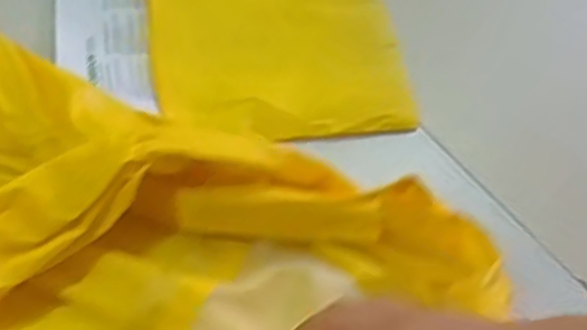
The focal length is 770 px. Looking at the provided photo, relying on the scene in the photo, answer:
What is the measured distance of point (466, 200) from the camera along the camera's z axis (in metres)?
0.699

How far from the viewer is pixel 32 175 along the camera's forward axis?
0.522 metres

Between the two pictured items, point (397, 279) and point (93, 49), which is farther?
point (93, 49)

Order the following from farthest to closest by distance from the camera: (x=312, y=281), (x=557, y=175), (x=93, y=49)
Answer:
(x=557, y=175)
(x=93, y=49)
(x=312, y=281)

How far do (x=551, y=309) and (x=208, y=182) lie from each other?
31.7 centimetres

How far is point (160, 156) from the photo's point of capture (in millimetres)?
554

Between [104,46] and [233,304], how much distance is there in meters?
0.293

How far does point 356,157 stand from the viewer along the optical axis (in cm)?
70.2

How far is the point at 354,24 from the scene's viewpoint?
73.4 centimetres

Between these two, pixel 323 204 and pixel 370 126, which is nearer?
pixel 323 204

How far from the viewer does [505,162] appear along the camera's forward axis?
4.143 ft

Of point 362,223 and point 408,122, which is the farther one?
point 408,122

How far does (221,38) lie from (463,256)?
11.89 inches

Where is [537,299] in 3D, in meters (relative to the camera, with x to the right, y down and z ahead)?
(0.204, 0.115, 0.689)

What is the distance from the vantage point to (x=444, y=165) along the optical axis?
703mm

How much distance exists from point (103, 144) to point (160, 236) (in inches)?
3.73

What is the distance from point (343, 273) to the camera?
1.932ft

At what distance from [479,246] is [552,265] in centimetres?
10.5

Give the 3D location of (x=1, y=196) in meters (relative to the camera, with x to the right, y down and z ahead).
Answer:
(-0.204, 0.021, 0.515)

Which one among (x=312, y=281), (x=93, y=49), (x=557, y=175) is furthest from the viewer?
(x=557, y=175)

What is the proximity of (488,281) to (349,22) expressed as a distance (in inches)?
10.80

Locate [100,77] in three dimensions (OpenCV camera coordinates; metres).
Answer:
(-0.173, -0.079, 0.676)

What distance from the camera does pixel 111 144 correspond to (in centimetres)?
53.8
